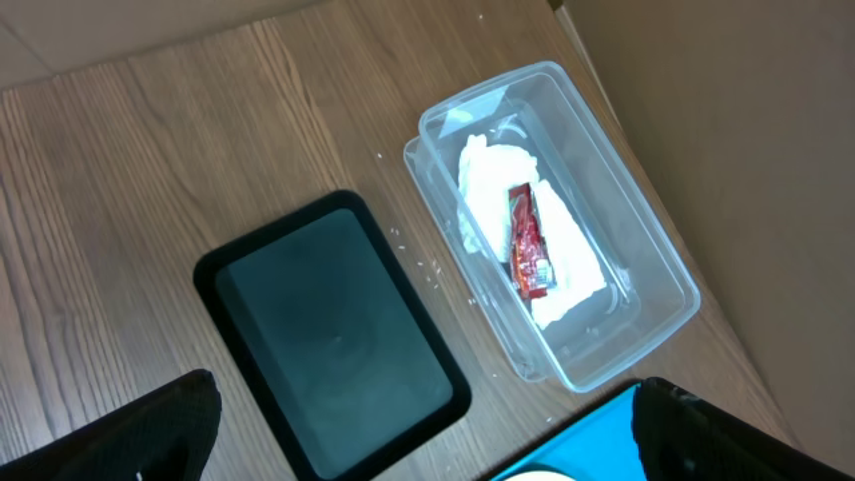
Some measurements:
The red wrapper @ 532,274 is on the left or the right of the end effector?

To center on the red wrapper @ 532,274, the arm must translate right.

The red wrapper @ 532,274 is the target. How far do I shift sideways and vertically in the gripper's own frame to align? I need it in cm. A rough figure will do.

The in-plane displacement from the gripper axis to the red wrapper @ 532,274 amounts to 12cm right and 18cm down.

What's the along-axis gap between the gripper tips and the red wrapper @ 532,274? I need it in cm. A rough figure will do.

Along the tool axis, the red wrapper @ 532,274 sits beyond the tool tip by 36cm.

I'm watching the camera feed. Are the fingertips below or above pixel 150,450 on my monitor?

The fingertips appear above pixel 150,450 in the picture.

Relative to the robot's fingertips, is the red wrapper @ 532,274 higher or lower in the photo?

In the photo, the red wrapper @ 532,274 appears higher than the robot's fingertips.

